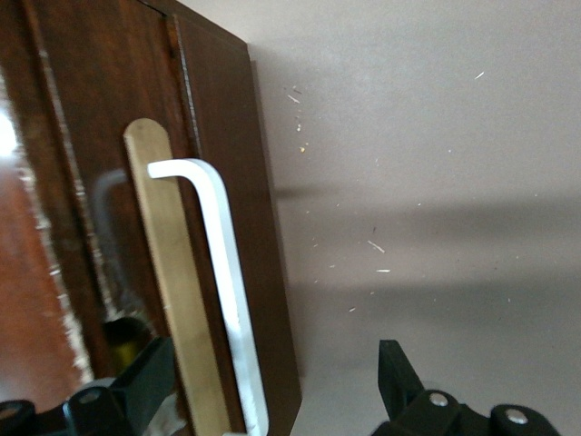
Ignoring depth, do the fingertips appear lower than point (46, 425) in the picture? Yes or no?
no
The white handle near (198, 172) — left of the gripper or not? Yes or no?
yes
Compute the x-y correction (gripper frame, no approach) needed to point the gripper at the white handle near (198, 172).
33 mm to the left, 85 mm up
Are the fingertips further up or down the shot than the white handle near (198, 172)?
down
